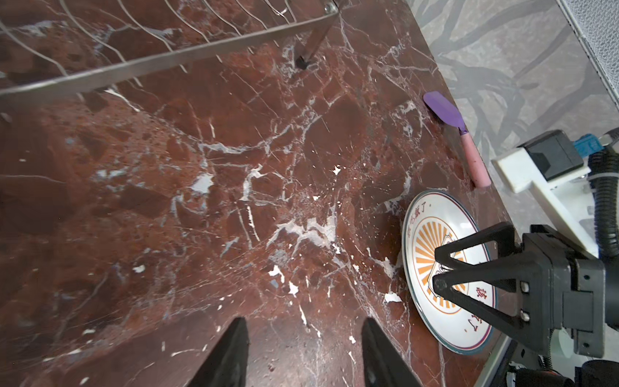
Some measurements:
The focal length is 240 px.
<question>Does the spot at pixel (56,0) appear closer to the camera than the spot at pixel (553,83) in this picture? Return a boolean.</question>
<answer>True</answer>
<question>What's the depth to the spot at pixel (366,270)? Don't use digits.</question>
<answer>Twenty-nine centimetres</answer>
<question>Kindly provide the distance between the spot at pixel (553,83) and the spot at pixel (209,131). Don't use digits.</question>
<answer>Sixty-two centimetres</answer>
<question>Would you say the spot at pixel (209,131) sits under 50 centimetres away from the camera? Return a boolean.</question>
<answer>True</answer>
